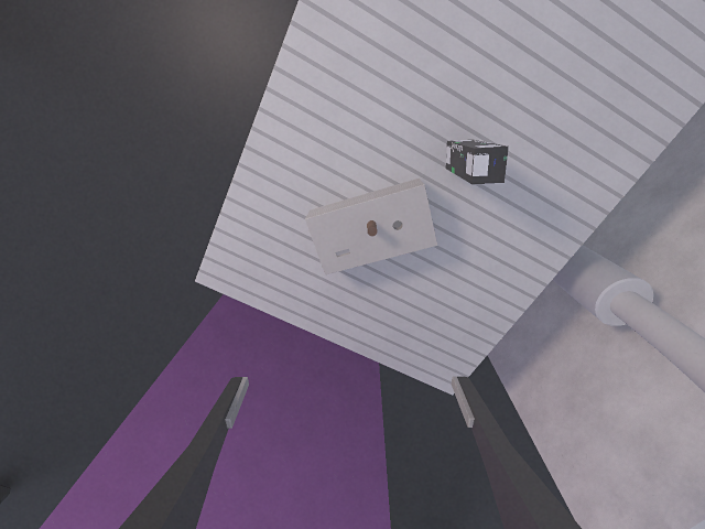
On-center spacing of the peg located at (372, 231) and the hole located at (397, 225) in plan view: 37 millimeters
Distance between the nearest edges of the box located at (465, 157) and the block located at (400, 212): 40 millimeters
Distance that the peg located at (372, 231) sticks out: 30 millimeters
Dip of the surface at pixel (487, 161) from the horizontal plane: 0°
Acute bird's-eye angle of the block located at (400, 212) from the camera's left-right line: 17°
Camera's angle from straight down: 24°
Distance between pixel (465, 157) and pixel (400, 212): 111 millimeters
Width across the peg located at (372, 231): 13 millimeters
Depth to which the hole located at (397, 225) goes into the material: 12 millimeters
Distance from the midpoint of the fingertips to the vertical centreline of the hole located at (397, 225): 62 millimeters
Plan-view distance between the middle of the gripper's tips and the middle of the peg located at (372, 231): 33 millimeters
